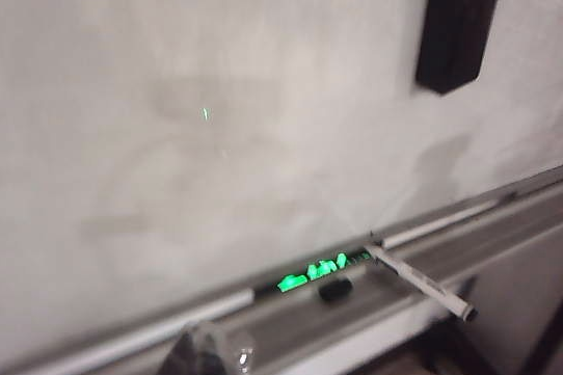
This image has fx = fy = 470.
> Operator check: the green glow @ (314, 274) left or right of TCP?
Right
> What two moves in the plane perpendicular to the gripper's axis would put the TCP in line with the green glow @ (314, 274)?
Right 8.3 cm and down 26.1 cm
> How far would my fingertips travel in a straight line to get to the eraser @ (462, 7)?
34.3 cm
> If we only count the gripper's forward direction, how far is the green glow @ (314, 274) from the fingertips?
30.4 cm
